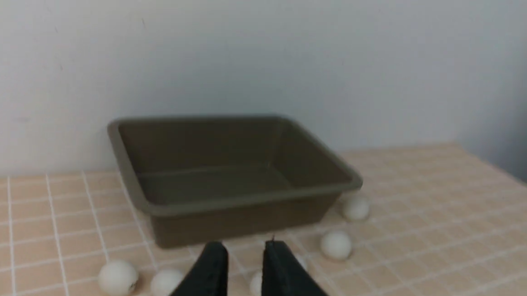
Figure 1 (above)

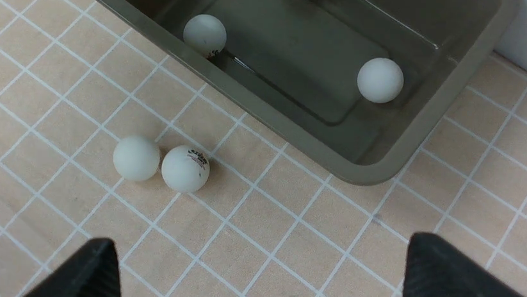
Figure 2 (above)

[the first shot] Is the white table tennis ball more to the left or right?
Left.
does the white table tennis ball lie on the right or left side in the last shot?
Right.
